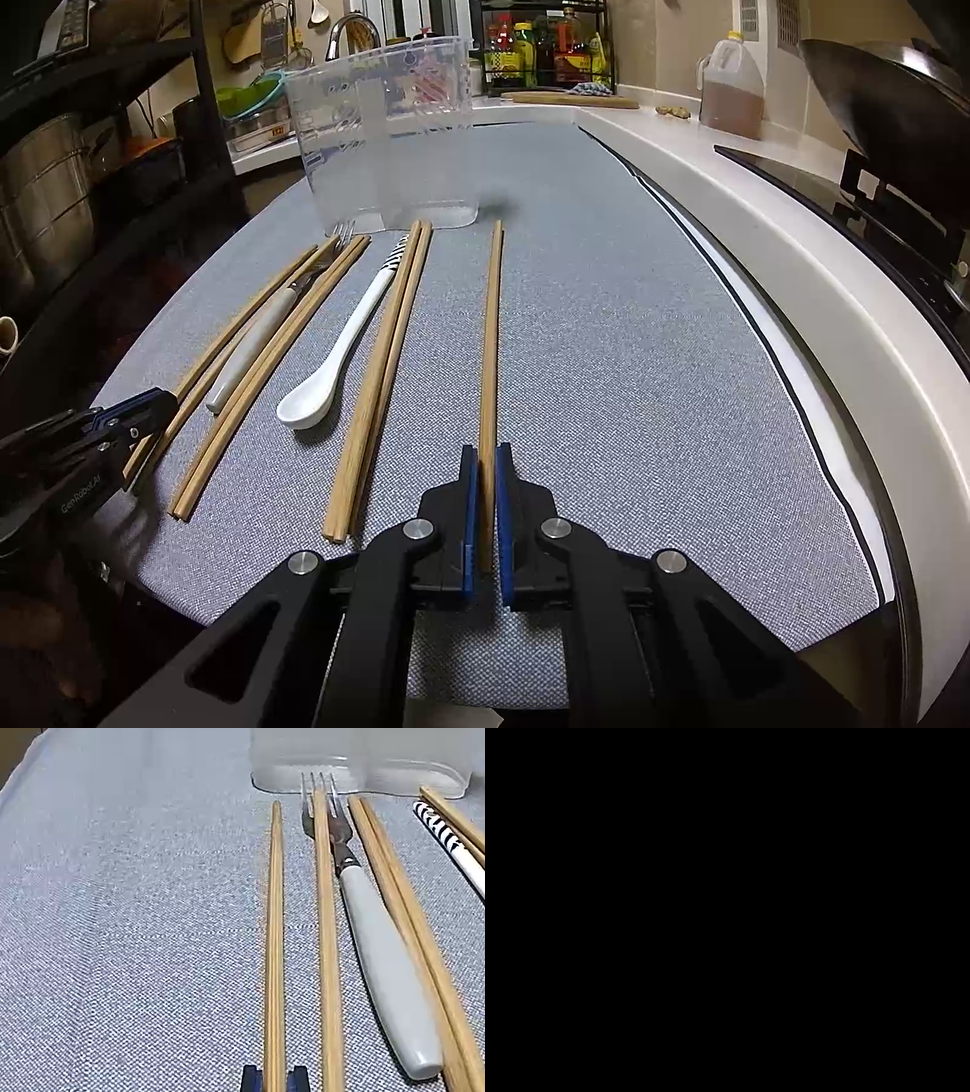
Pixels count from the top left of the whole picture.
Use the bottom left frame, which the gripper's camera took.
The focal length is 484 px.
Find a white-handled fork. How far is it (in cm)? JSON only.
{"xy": [378, 951], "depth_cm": 16.1}
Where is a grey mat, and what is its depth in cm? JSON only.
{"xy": [119, 919], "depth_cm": 18.3}
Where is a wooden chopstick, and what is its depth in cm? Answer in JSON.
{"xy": [274, 951], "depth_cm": 17.1}
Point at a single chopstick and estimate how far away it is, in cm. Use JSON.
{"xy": [327, 951], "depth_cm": 17.0}
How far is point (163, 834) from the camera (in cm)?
23.4
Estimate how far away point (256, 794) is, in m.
0.272
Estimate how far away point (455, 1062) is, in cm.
13.2
